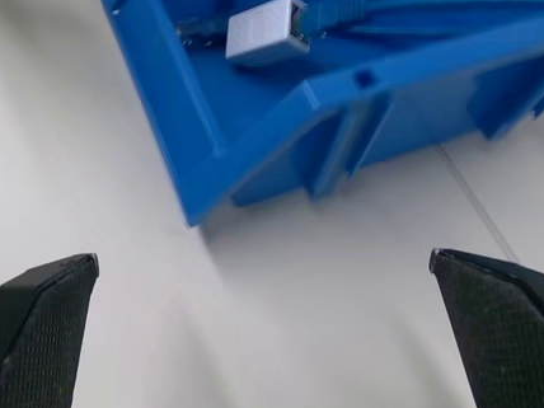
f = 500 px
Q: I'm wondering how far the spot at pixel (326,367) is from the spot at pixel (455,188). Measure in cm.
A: 10.2 centimetres
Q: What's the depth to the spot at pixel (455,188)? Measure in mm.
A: 233 millimetres
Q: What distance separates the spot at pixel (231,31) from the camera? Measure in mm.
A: 228 millimetres
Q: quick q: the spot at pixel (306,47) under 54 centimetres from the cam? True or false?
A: true
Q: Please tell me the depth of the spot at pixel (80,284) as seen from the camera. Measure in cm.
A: 9.0 centimetres
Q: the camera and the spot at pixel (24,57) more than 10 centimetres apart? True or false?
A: true
